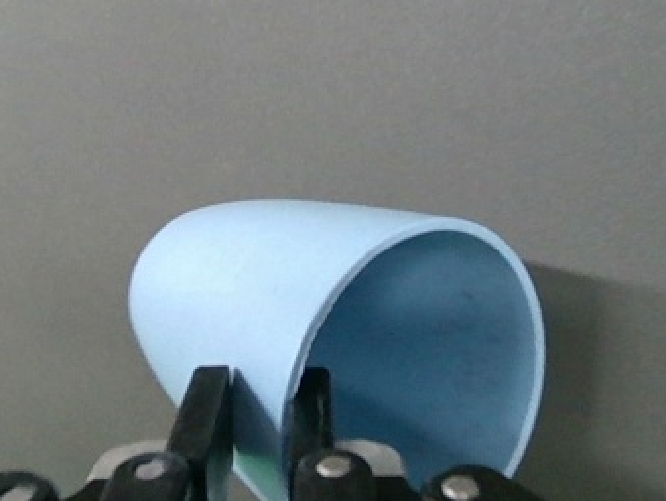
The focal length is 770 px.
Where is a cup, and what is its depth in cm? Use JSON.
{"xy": [266, 277], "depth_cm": 16.5}
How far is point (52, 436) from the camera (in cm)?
32.5
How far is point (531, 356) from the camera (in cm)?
17.6
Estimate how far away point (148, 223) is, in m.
0.295
